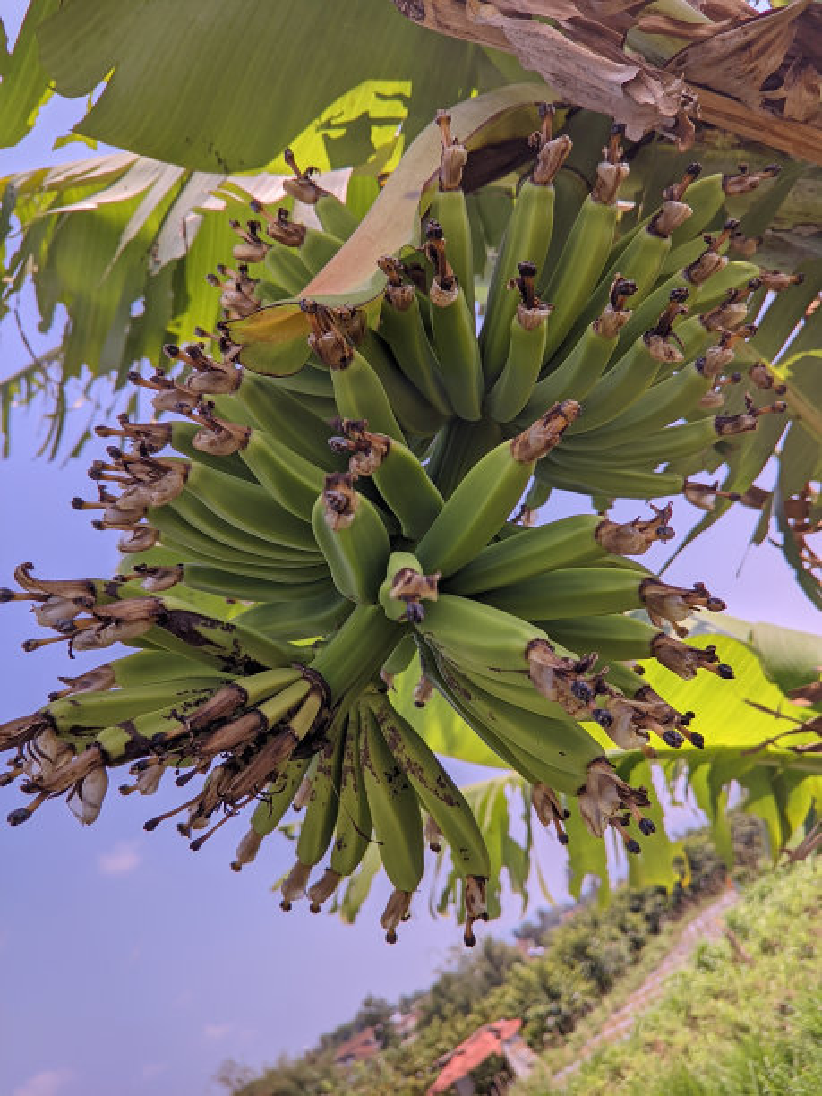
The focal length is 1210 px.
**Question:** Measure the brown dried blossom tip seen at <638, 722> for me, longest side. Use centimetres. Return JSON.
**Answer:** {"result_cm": 4.2}

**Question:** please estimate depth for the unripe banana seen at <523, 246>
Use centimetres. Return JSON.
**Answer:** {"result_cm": 66.9}

